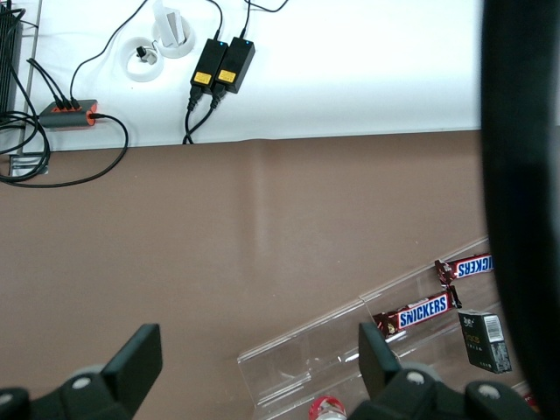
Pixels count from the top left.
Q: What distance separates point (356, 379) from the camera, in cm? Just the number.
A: 54.4
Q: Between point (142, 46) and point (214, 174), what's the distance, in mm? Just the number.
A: 282
